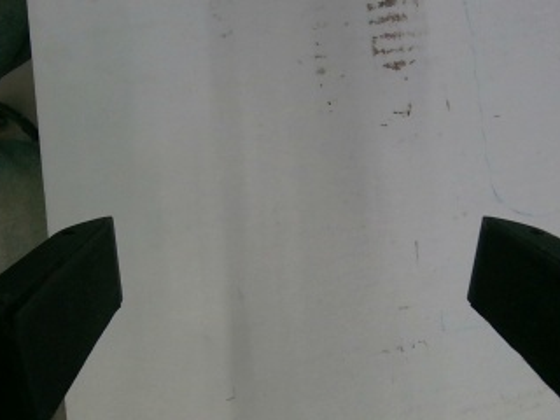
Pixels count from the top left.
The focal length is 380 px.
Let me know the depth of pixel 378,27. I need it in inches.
10.5 inches
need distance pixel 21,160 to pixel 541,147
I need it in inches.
17.2 inches
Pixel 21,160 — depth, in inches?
13.4 inches
